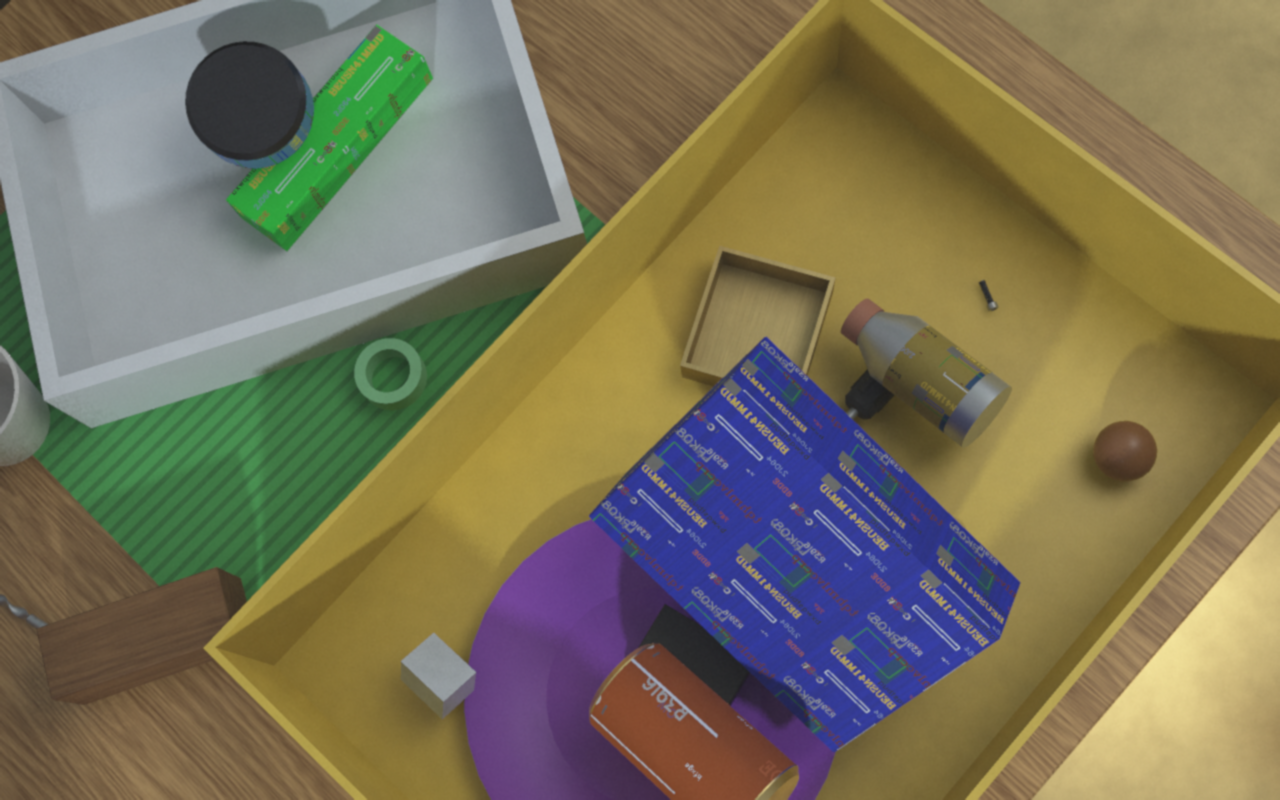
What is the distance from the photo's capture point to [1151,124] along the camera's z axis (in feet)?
5.849

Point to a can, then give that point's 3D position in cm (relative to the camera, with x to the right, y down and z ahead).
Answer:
[249,104], at (-27.3, -20.7, 105.1)

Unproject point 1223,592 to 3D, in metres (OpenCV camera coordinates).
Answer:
(0.634, 0.209, 1.633)

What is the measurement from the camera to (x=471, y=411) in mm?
991

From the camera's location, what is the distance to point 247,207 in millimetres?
1076

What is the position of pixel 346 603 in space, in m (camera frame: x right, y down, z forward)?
(-0.202, 0.140, 1.033)

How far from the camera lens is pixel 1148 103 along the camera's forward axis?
5.873 ft

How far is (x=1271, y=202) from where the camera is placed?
1.746 meters

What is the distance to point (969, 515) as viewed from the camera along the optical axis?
1018 millimetres

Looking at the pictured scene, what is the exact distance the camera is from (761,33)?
3.703 feet

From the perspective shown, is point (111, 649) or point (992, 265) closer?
point (111, 649)

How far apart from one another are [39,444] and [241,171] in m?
0.247

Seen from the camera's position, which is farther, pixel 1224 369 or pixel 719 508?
pixel 1224 369

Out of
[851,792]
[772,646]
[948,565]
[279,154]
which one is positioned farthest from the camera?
[279,154]

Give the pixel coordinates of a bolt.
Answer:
(988,297)

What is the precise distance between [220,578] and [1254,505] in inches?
27.27

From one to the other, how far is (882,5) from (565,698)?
0.506 m

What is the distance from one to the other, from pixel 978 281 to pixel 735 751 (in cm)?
38.6

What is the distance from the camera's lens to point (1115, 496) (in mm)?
1014
